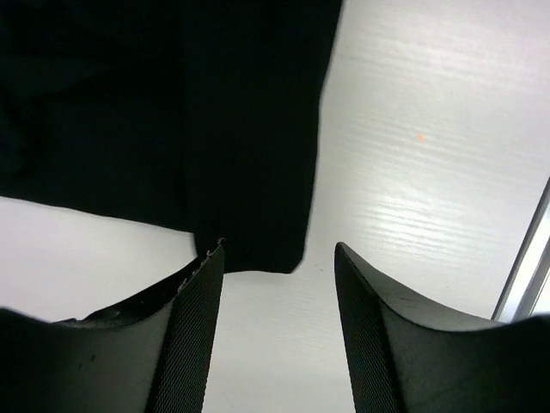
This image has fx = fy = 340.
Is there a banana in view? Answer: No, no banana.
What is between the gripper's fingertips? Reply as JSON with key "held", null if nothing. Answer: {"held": null}
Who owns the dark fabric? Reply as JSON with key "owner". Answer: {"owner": "can't tell from the photo"}
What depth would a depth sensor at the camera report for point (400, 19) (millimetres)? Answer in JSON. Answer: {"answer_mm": 202}
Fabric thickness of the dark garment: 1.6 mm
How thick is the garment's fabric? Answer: The garment's fabric is 1.6 mm thick.
